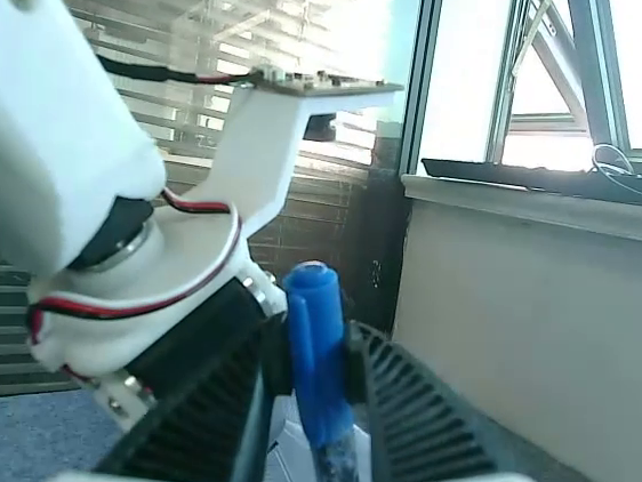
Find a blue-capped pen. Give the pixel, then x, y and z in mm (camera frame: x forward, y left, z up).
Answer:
[312,334], at (117, 2, -21)

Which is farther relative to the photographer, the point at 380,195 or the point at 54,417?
the point at 380,195

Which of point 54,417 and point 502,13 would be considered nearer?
point 54,417

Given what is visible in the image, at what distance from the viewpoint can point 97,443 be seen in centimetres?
46.3

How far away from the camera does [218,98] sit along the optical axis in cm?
64.6

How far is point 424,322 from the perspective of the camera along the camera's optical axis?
27.50 inches

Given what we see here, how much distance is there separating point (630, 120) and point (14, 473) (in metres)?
0.972

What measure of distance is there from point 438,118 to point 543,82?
46.6 centimetres

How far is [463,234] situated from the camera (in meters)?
0.632

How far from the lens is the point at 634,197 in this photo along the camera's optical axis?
41.8 cm

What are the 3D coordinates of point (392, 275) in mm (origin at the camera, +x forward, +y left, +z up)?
(753, -105, -51)

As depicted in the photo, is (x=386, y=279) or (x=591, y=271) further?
(x=386, y=279)

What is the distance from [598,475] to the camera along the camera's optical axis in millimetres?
482

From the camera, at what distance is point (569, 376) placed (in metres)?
0.508

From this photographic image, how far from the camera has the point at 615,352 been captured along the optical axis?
467mm

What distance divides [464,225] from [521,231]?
0.086 m

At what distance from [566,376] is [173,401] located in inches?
20.06

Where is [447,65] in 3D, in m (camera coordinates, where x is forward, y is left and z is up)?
(0.759, -0.189, 0.262)
